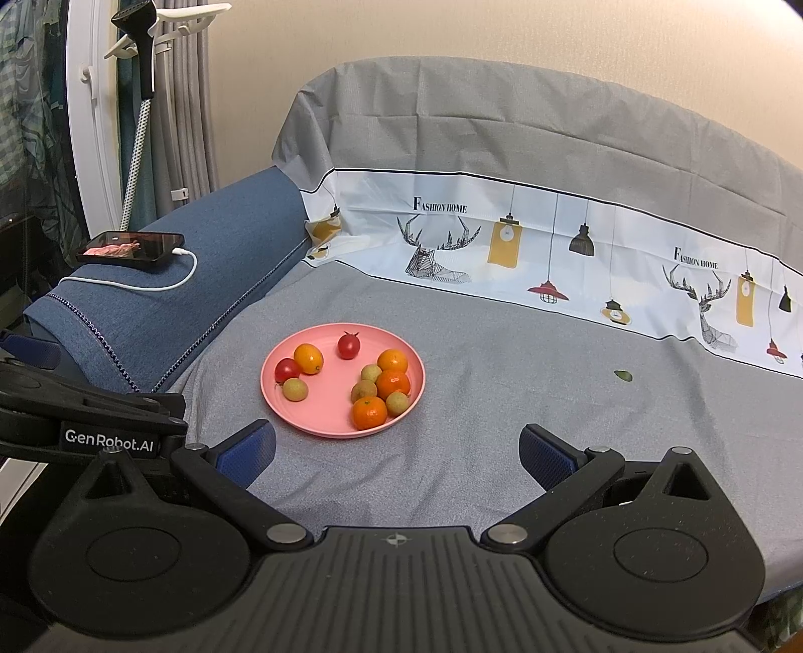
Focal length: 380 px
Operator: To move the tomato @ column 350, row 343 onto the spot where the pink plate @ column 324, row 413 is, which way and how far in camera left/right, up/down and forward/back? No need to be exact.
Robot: Left by 2 cm, down by 8 cm, back by 7 cm
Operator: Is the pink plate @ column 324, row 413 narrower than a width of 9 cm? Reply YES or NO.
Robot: NO
